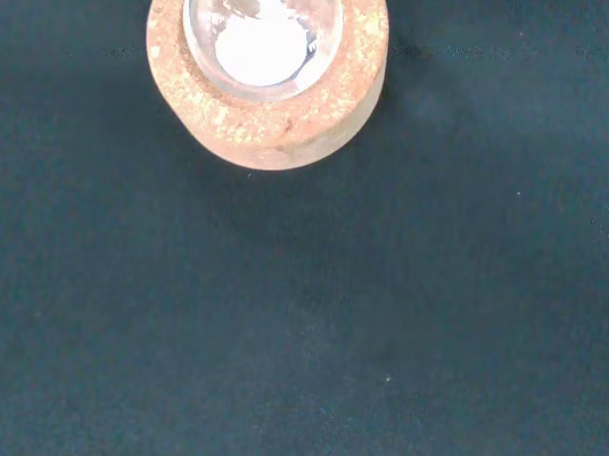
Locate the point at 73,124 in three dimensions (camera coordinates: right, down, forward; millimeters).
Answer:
(-84, -38, 252)

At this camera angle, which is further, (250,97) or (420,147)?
(420,147)

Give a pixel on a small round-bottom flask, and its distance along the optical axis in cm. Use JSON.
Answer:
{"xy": [261, 24], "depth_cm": 20.1}

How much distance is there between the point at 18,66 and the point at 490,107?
6.76 inches

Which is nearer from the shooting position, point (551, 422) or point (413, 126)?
point (551, 422)

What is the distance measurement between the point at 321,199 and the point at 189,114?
2.14 inches

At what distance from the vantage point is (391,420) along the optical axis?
227 mm

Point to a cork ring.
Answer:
(272,125)

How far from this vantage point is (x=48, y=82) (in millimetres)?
256

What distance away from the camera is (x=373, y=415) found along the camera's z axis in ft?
0.746

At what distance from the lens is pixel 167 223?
24.3 cm

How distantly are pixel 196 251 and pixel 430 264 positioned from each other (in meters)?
0.080

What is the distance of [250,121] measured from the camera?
0.713ft

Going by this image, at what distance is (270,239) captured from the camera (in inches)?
9.45

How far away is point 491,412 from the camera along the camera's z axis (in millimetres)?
225

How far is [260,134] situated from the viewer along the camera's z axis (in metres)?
0.216

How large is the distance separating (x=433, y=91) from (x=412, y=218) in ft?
0.151

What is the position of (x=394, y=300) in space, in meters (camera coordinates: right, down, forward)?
(0.030, 0.024, 0.234)
